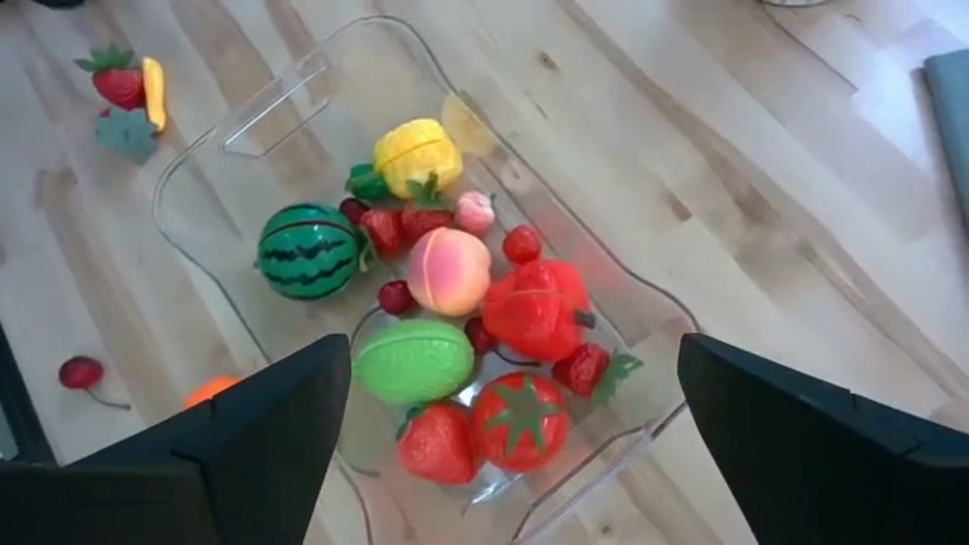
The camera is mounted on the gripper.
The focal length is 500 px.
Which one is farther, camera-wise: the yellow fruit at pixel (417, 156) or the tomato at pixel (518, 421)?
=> The yellow fruit
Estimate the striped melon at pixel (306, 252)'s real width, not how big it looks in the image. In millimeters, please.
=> 60 millimeters
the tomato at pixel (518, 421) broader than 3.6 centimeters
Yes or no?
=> Yes
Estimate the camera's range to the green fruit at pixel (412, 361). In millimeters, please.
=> 279 millimeters
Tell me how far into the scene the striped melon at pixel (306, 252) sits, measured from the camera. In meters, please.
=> 0.294 meters
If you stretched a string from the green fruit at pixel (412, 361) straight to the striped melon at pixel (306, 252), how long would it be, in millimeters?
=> 91 millimeters
